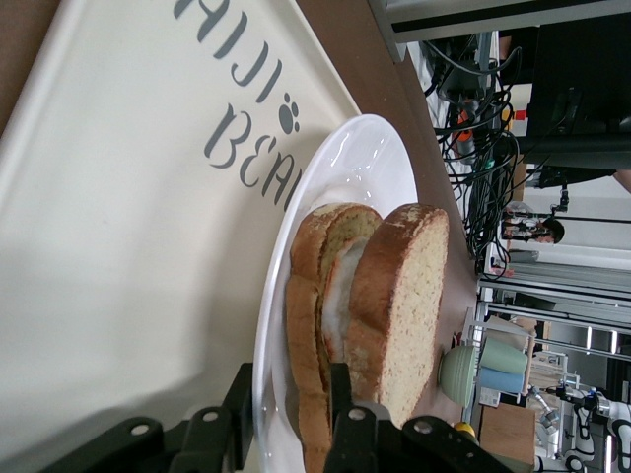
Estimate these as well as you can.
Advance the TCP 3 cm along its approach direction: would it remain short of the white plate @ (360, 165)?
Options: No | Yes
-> Yes
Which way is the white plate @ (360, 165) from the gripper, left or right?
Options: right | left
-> right
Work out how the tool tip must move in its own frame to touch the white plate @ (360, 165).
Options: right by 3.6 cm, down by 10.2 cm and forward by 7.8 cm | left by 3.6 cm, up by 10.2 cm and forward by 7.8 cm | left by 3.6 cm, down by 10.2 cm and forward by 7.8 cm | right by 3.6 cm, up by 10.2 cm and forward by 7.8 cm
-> right by 3.6 cm, up by 10.2 cm and forward by 7.8 cm
